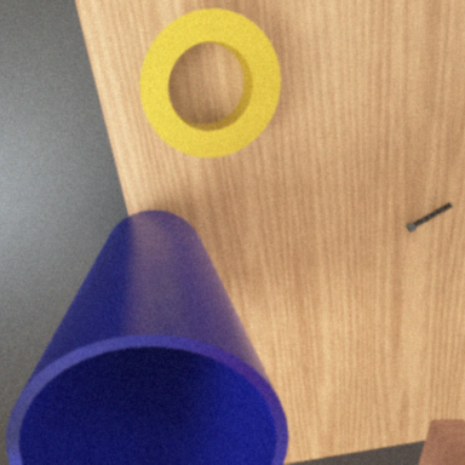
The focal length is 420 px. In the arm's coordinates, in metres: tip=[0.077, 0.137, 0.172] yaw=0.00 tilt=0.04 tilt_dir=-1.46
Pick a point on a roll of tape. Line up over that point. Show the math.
Roll of tape: at (253, 91)
Spot straight below the gripper: (181, 251)
Error right in the image ≈ 0.026 m
Error up in the image ≈ 0.073 m
Image right, in the arm's axes = (cos(yaw), sin(yaw)) = (cos(0.00), sin(0.00)) = (1.000, 0.000)
Image up, in the arm's axes = (-sin(yaw), cos(yaw)) = (0.000, 1.000)
Move = error right * image right + error up * image up = 0.026 * (1.000, 0.000) + 0.073 * (0.000, 1.000) = (0.026, 0.073) m
Goal = tip + move = (0.077, 0.137) + (0.026, 0.073) = (0.103, 0.210) m
Length of the move = sqrt(0.026^2 + 0.073^2) = 0.077 m
Lined up already (within 0.02 m)? 0.077 >= 0.02, so no
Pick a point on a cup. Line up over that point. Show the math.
Cup: at (149, 384)
Spot straight below the gripper: (181, 251)
Error right in the image ≈ -0.014 m
Error up in the image ≈ -0.031 m
Image right, in the arm's axes = (cos(yaw), sin(yaw)) = (cos(0.00), sin(0.00)) = (1.000, 0.000)
Image up, in the arm's axes = (-sin(yaw), cos(yaw)) = (0.000, 1.000)
Move = error right * image right + error up * image up = -0.014 * (1.000, 0.000) + (-0.031) * (0.000, 1.000) = (-0.014, -0.031) m
Goal = tip + move = (0.077, 0.137) + (-0.014, -0.031) = (0.063, 0.106) m
Length of the move = sqrt((-0.014)^2 + (-0.031)^2) = 0.034 m
Lined up already (within 0.02 m)? 0.034 >= 0.02, so no
